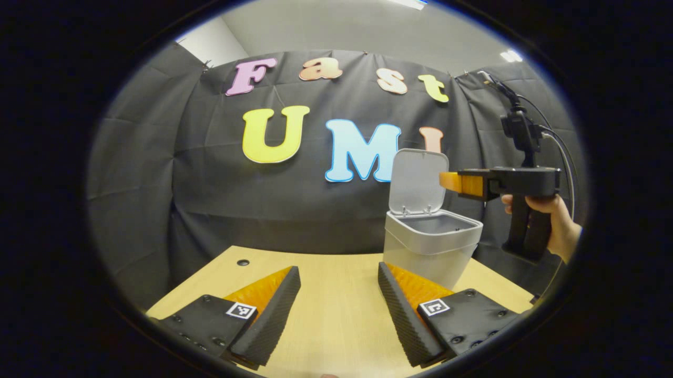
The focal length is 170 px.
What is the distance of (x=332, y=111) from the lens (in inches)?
30.23

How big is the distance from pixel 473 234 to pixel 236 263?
0.85m

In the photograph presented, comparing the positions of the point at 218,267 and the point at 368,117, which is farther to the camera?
the point at 368,117

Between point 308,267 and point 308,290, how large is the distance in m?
0.15

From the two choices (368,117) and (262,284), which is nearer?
(262,284)

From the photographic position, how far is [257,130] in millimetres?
726

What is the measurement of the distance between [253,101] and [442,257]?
1099mm

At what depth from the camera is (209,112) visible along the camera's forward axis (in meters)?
0.68

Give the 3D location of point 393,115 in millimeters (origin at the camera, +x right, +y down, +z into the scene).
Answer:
(324, -501, 805)

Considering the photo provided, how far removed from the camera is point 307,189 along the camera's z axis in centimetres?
76.7

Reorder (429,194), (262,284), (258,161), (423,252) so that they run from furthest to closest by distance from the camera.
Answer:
1. (258,161)
2. (429,194)
3. (423,252)
4. (262,284)

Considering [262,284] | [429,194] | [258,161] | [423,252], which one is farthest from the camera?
[258,161]

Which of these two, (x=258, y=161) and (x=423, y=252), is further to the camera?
(x=258, y=161)

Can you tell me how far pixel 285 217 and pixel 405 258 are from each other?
23.09 inches

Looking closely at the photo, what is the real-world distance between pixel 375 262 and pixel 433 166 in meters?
0.50

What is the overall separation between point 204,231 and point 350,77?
133.1cm

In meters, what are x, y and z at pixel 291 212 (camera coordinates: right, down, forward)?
(-0.206, 0.097, 0.767)

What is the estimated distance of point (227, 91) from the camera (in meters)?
0.68

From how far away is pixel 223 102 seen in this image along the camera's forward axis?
2.265 ft

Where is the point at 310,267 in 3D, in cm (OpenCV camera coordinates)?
(-10.0, 33.9, 62.7)

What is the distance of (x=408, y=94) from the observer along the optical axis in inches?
31.63

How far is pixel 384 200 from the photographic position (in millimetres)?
795

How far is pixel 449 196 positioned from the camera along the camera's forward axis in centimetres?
82.3
